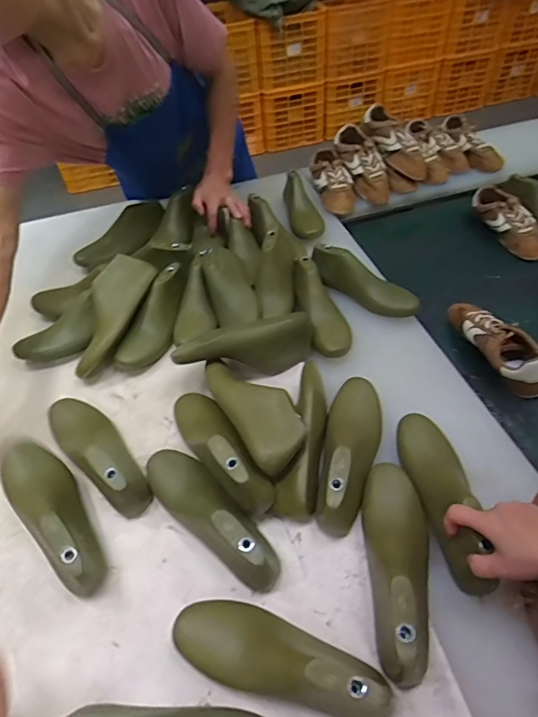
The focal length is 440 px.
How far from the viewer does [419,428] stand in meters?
0.61

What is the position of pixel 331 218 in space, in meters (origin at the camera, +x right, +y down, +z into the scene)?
(0.145, -0.325, 1.030)

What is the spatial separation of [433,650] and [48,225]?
44.73 inches

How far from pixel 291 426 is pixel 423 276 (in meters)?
0.62

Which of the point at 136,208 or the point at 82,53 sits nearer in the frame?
the point at 82,53

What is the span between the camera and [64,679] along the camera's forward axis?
1.617ft

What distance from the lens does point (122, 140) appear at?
86.9 cm

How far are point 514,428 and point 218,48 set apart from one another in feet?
2.84

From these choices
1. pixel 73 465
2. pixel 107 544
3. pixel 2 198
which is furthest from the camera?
pixel 2 198

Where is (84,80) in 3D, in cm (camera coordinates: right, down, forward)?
(-30.5, -45.9, 73.4)

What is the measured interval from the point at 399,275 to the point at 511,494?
0.59 metres

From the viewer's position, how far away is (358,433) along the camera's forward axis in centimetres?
60.8

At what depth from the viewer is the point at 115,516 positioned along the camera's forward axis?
609 mm

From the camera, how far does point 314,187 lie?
3.714ft

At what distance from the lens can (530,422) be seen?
70.9 centimetres

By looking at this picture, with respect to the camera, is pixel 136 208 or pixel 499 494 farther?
pixel 136 208

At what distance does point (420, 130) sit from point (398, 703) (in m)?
1.26

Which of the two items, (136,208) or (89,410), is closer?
(89,410)

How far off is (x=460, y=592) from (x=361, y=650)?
5.36 inches

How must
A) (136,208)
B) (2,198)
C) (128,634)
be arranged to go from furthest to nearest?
(136,208) > (2,198) > (128,634)

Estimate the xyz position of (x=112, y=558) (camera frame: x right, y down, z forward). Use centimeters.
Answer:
(-20.3, 25.9, 57.6)

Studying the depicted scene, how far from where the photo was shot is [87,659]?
0.51 metres

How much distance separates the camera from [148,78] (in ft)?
2.56
